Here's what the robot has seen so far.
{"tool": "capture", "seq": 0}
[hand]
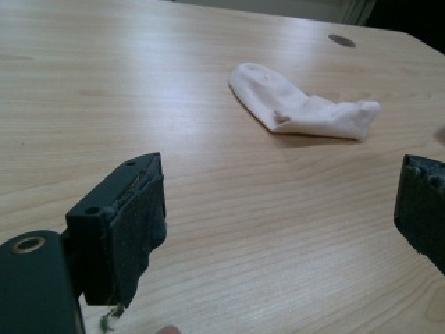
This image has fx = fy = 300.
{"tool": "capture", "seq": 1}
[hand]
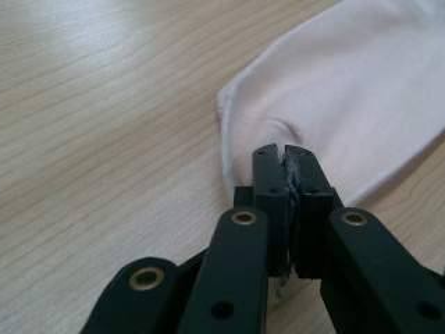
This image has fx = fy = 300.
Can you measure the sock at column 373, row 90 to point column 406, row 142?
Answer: 3.0 centimetres
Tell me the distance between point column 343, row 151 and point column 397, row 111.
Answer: 3.9 centimetres
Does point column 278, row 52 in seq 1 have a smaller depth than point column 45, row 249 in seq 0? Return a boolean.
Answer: false
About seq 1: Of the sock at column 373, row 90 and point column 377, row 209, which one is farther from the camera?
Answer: the sock at column 373, row 90
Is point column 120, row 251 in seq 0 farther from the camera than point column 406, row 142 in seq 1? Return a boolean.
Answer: false
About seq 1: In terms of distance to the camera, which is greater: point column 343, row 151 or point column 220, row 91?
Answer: point column 220, row 91
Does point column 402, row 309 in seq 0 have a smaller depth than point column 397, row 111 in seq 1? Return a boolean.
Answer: false
